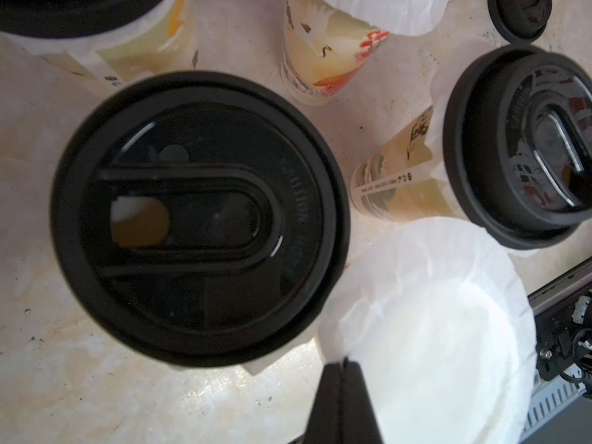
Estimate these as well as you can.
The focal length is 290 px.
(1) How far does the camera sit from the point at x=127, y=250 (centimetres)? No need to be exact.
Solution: around 9 centimetres
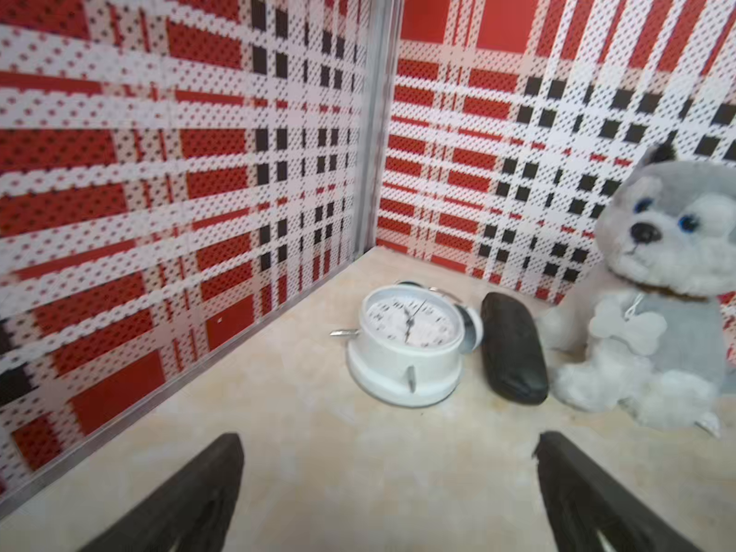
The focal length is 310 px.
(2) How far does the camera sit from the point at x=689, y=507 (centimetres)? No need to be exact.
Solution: around 22 centimetres
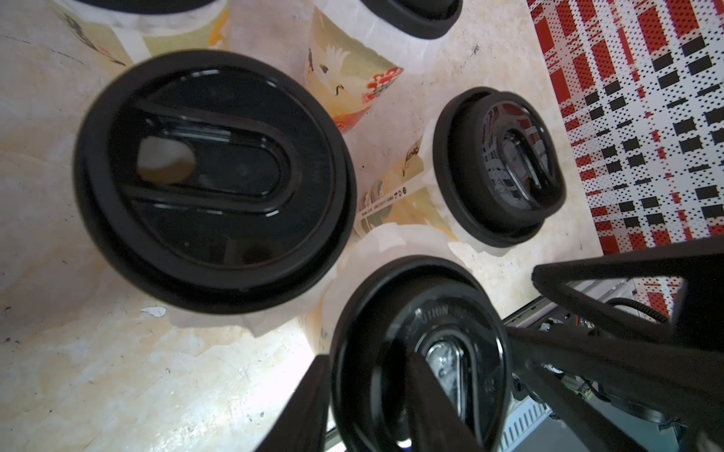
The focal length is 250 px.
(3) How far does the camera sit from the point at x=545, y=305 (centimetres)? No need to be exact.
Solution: around 39 centimetres
